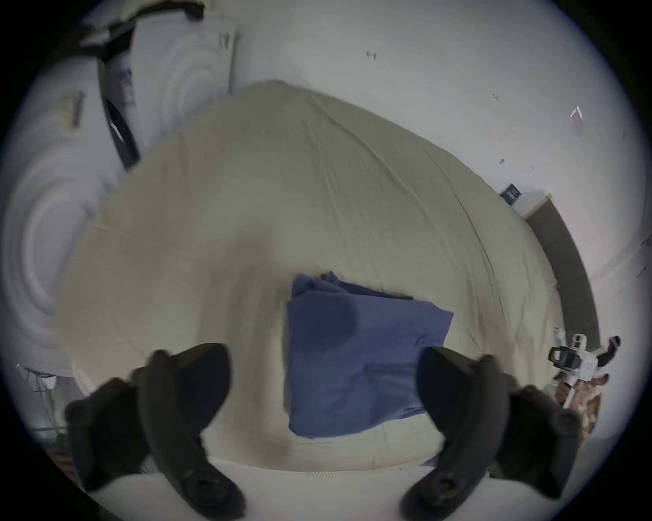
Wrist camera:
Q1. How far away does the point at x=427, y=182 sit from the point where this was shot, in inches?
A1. 18.3 in

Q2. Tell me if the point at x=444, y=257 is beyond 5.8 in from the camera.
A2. yes

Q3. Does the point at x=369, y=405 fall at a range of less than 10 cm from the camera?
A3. no

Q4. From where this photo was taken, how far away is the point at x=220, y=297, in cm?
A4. 20.0 cm

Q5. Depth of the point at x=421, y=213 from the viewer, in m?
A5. 0.381 m

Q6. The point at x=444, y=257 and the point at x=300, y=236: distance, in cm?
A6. 28.6 cm

